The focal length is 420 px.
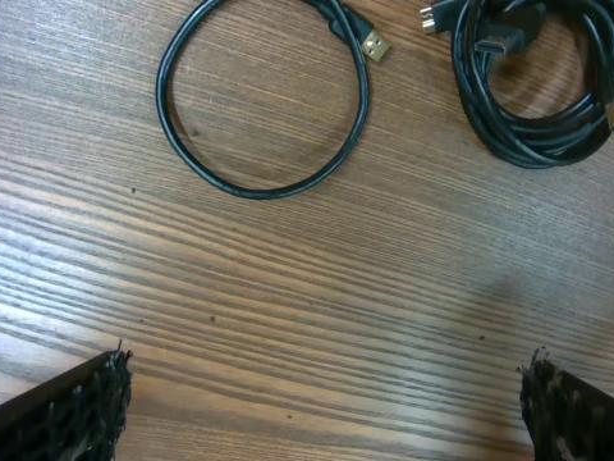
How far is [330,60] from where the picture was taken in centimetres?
22.3

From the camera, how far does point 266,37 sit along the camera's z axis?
0.218 meters

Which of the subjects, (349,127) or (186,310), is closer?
(349,127)

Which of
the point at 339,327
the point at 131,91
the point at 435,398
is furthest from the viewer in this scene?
the point at 435,398

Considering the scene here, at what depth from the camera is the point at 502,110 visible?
22.0cm

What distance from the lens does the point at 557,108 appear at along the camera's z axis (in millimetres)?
238

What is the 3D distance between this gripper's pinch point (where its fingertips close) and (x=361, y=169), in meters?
0.164

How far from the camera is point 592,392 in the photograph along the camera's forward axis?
0.073m

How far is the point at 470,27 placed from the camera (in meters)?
0.189

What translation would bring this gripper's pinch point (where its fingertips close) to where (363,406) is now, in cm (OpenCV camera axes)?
(3.6, 9.1, 19.6)

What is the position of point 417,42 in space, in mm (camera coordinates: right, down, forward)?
(61, -103, 223)

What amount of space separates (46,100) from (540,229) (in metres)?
0.296

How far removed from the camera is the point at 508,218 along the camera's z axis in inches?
10.08

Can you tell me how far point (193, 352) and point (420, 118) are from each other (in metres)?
0.201

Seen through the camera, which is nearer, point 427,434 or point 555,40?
point 555,40

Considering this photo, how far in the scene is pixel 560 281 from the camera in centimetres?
27.2

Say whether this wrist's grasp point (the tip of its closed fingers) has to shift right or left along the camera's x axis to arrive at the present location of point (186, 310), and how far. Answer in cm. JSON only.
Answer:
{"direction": "left", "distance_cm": 7.9}

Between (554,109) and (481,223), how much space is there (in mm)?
80

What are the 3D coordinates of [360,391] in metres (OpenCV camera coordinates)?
(0.037, 0.112, 0.287)

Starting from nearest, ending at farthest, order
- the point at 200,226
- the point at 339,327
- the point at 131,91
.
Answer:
the point at 131,91
the point at 200,226
the point at 339,327

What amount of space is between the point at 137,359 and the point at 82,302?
0.159 ft

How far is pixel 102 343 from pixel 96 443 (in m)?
0.198

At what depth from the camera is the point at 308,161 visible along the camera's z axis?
238 millimetres

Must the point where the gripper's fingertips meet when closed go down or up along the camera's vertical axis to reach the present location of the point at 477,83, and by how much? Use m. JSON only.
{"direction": "up", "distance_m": 0.107}

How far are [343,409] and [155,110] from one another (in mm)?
227

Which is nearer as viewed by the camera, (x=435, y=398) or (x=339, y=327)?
(x=339, y=327)

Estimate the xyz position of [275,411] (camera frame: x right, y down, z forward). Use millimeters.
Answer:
(-21, 125, 287)
